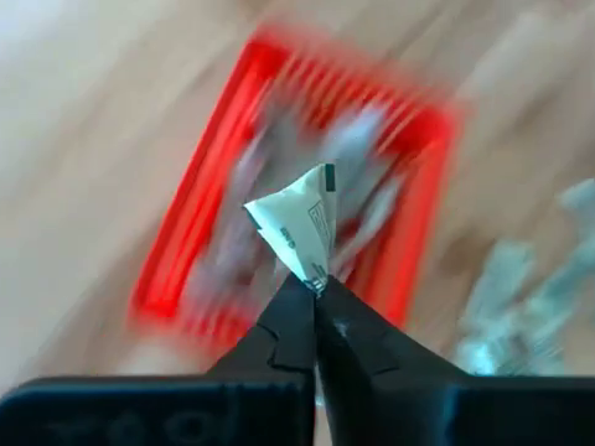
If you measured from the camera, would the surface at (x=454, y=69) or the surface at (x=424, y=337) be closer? surface at (x=424, y=337)
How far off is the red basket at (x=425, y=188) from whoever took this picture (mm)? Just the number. 251
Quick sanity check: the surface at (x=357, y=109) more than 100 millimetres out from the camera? yes
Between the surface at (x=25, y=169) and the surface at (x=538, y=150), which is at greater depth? surface at (x=538, y=150)
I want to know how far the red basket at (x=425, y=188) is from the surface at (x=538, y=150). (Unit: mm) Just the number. 89
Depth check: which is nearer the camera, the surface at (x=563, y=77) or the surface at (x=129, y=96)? surface at (x=129, y=96)
